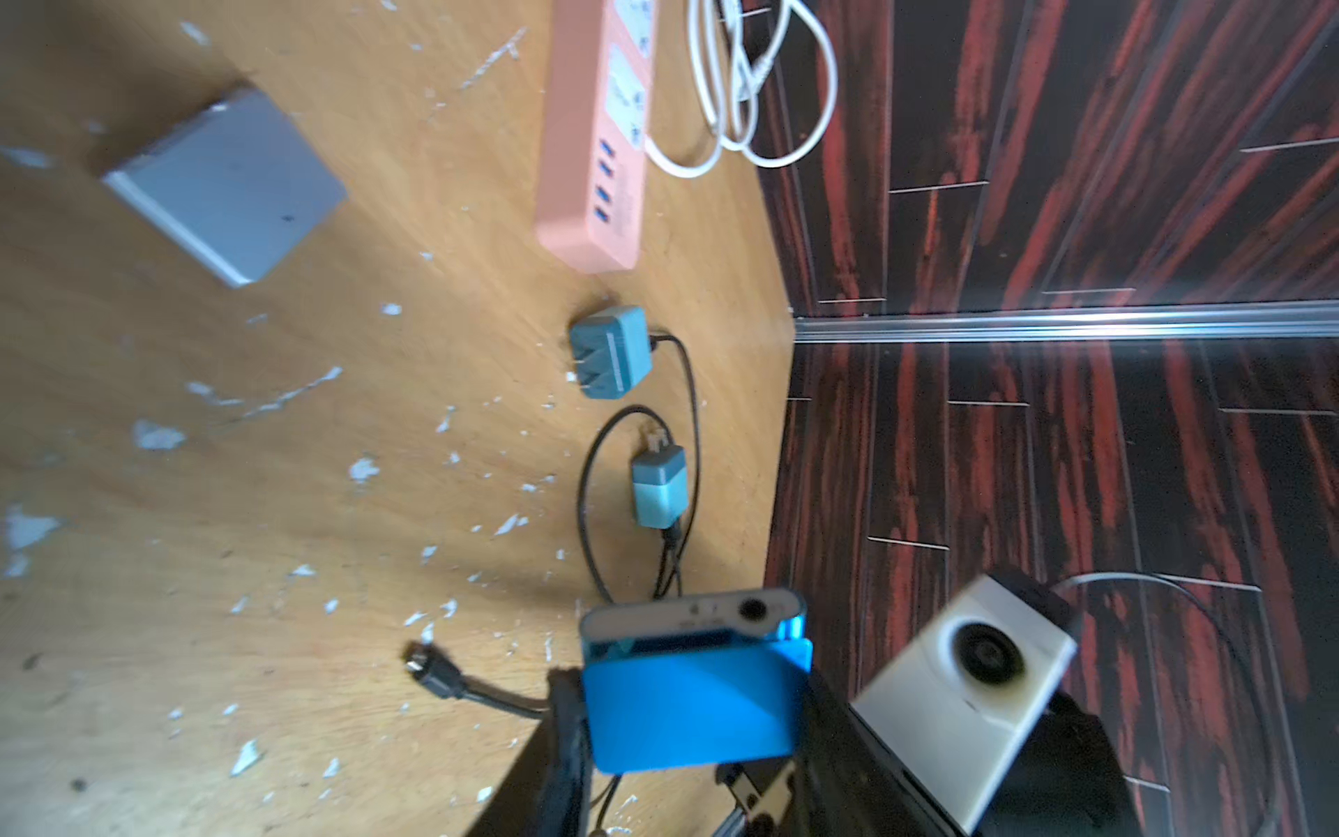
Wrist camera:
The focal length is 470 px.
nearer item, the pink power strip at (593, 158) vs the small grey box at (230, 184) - The small grey box
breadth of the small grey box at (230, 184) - 4 cm
